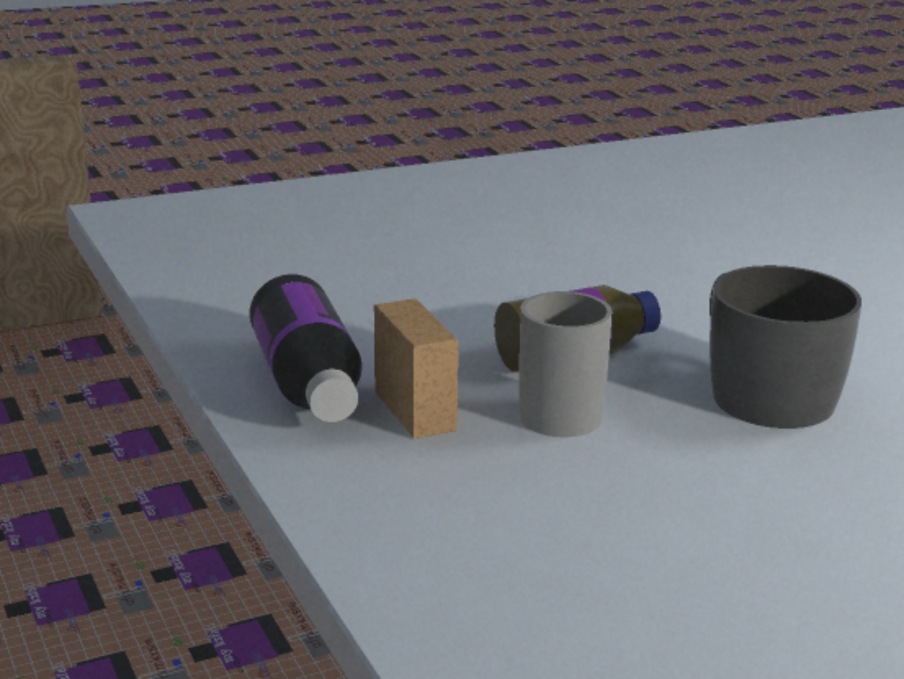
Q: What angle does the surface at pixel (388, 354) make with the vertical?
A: 0°.
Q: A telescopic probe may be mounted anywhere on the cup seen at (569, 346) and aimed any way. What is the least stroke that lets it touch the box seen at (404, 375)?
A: 4.2 centimeters.
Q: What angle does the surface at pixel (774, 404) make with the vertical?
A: 9°.
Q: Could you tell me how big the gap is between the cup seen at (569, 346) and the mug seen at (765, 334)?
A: 7.2 centimeters.
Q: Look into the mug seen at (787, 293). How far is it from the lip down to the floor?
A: 7.6 centimeters.
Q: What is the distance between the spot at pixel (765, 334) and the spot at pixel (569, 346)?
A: 12.5 centimeters.
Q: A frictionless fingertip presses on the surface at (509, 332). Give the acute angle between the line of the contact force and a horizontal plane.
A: 0°.
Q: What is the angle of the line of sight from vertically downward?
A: 65°.
